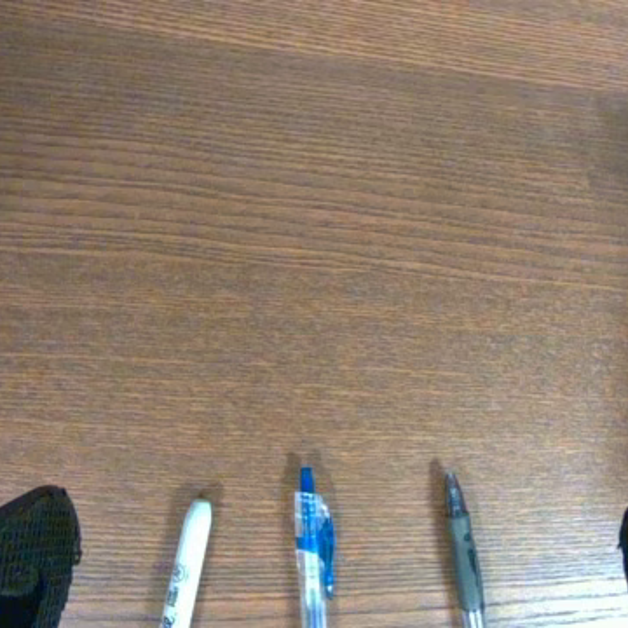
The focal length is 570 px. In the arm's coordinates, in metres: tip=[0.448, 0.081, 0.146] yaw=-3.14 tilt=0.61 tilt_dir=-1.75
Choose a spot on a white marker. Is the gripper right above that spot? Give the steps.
White marker: pixel (196, 524)
Going straight down, the gripper lands at: (311, 442)
Error right in the picture ≈ -0.046 m
Error up in the picture ≈ -0.032 m
Picture right, in the arm's axes = (cos(yaw), sin(yaw)) = (cos(-3.14), sin(-3.14)) = (-1.000, -0.002)
Picture up, in the arm's axes = (-sin(yaw), cos(yaw)) = (0.002, -1.000)
Move = error right × picture right + error up × picture up = -0.046 × (-1.000, -0.002) + (-0.032) × (0.002, -1.000) = (0.046, 0.032) m
Target = tip + move = (0.448, 0.081) + (0.046, 0.032) = (0.494, 0.113) m
Length of the move = √(0.046² + 0.032²) = 0.056 m
Lined up (within 0.02 m)? 0.056 ≥ 0.02, so no
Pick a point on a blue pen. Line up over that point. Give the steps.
Blue pen: pixel (313, 515)
Going straight down, the gripper lands at: (311, 442)
Error right in the picture ≈ 0.001 m
Error up in the picture ≈ -0.029 m
Picture right, in the arm's axes = (cos(yaw), sin(yaw)) = (cos(-3.14), sin(-3.14)) = (-1.000, -0.002)
Picture up, in the arm's axes = (-sin(yaw), cos(yaw)) = (0.002, -1.000)
Move = error right × picture right + error up × picture up = 0.001 × (-1.000, -0.002) + (-0.029) × (0.002, -1.000) = (-0.001, 0.029) m
Target = tip + move = (0.448, 0.081) + (-0.001, 0.029) = (0.447, 0.110) m
Length of the move = √((-0.001)² + 0.029²) = 0.029 m
Lined up before moving (within 0.02 m)? 0.029 ≥ 0.02, so no
